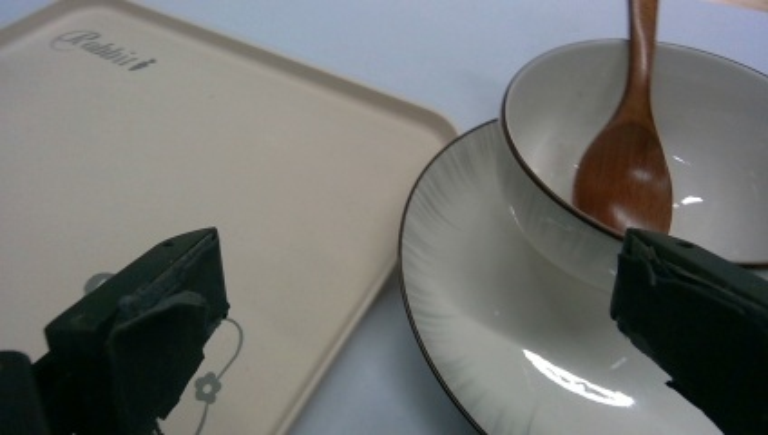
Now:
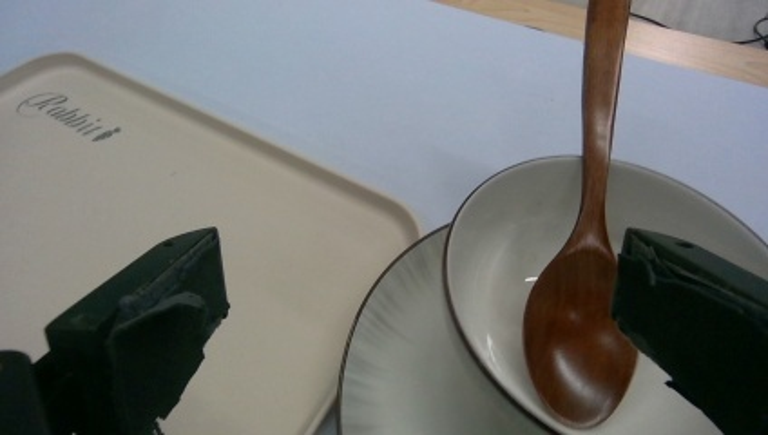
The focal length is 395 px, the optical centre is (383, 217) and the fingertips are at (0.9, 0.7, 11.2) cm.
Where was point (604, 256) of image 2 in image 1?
[647, 129]
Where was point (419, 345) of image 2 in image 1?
[467, 231]
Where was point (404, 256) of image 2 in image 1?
[446, 151]
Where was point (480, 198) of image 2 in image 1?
[525, 82]
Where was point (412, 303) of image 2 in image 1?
[457, 194]
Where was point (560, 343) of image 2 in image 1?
[615, 201]
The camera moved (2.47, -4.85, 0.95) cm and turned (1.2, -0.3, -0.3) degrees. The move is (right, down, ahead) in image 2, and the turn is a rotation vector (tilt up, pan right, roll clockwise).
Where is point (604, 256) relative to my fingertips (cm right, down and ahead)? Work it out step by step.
Same point in image 1: (647, 129)
Lens distortion: small
Corrected for the turn = (647, 129) rotated by (-1.2, 0.3, 0.3) degrees = (649, 139)
Parallax in y = 139 − 256 = -117 px
Pixels from centre = 139 − 217 = -78 px
Depth = (focal length × move down − pixels from centre × move ahead) / parallax = (395 × (-4.85) − (-78) × 0.95) / (-117) = (-1915.75 − (-74.1)) / (-117) = -1841.65 / (-117) = 15.7 cm
Right of the camera = (x − centre x) × depth / focal length = (604 − 383) × 15.7 / 395 = 8.8 cm
Down from the camera = (y − centre y) × depth / focal length = (256 − 217) × 15.7 / 395 = 1.6 cm
From the fingertips = (right, down, depth) − fingertips = (8.8, 1.6, 15.7) − (0.9, 0.7, 11.2) = (7.9, 0.9, 4.5) cm
Between the fingers? no
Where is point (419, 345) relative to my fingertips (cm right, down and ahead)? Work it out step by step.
Same point in image 1: (467, 231)
Lens distortion: small
Corrected for the turn = (467, 231) rotated by (-1.2, 0.3, 0.3) degrees = (469, 240)
Parallax in y = 240 − 345 = -105 px
Pixels from centre = 240 − 217 = 23 px
Depth = (focal length × move down − pixels from centre × move ahead) / parallax = (395 × (-4.85) − 23 × 0.95) / (-105) = (-1915.75 − 21.85) / (-105) = -1937.6 / (-105) = 18.5 cm
Right of the camera = (x − centre x) × depth / focal length = (419 − 383) × 18.5 / 395 = 1.7 cm
Down from the camera = (y − centre y) × depth / focal length = (345 − 217) × 18.5 / 395 = 6.0 cm
From the fingertips = (right, down, depth) − fingertips = (1.7, 6.0, 18.5) − (0.9, 0.7, 11.2) = (0.8, 5.3, 7.3) cm
Between the fingers? no
